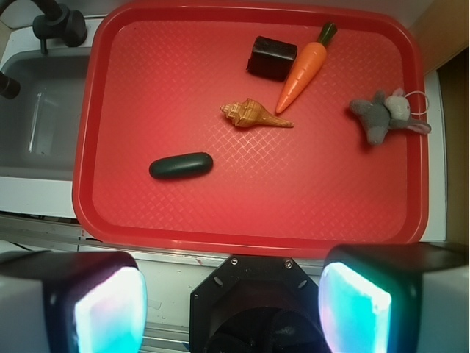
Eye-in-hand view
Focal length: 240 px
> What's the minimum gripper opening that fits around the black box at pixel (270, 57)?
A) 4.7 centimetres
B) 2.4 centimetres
A
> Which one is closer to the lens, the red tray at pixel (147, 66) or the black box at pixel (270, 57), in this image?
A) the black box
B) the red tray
A
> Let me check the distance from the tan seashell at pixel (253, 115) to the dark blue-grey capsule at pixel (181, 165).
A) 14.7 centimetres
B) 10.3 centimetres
B
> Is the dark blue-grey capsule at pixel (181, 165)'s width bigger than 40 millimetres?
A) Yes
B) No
B
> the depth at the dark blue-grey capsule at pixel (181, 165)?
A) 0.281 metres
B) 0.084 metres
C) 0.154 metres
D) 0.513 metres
A
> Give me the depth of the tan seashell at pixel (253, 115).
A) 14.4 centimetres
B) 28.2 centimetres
B
